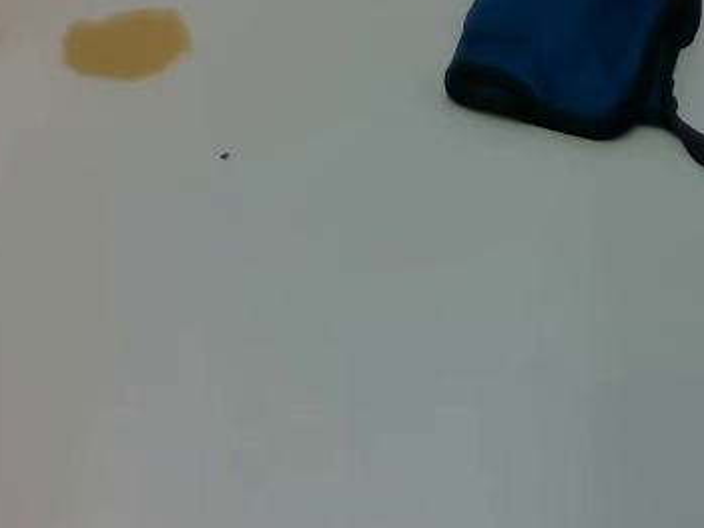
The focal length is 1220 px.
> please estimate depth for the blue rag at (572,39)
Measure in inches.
24.6 inches
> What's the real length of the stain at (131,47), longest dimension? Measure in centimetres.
6.5 centimetres
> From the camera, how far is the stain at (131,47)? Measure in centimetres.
63.9 centimetres
